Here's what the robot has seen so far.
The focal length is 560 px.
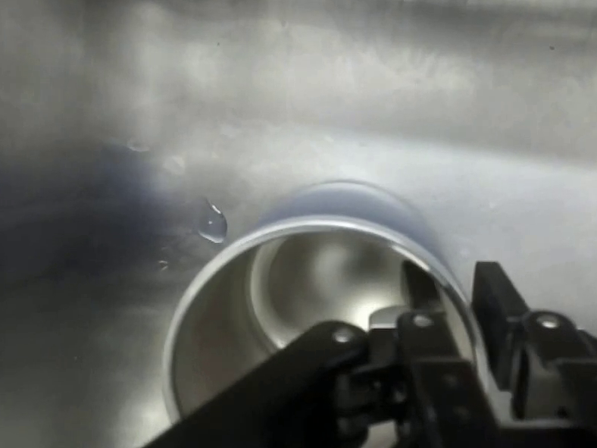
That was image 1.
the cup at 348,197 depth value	8.7 inches
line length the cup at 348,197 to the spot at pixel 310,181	0.9 inches
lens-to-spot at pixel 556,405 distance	4.0 inches
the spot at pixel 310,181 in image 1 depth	9.3 inches
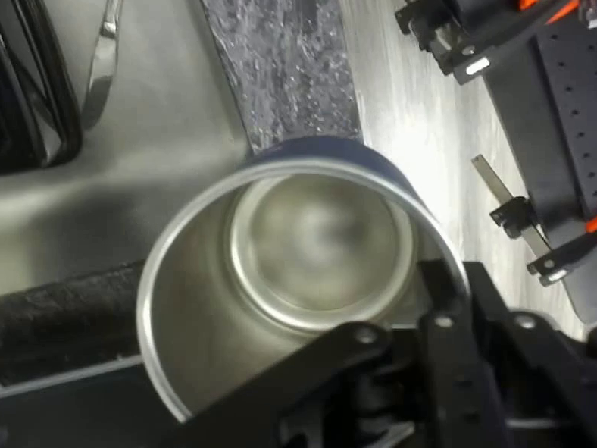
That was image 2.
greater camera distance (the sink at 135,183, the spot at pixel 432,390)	The sink at 135,183
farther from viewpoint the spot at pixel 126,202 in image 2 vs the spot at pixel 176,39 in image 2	The spot at pixel 126,202 in image 2
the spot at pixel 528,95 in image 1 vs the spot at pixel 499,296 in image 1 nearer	The spot at pixel 499,296 in image 1
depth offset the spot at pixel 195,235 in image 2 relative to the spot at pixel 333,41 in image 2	-7.8 inches
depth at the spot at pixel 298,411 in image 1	4.0 inches
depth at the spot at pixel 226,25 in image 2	14.4 inches
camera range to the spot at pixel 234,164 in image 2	22.8 inches
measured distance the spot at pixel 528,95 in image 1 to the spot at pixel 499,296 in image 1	4.2 inches
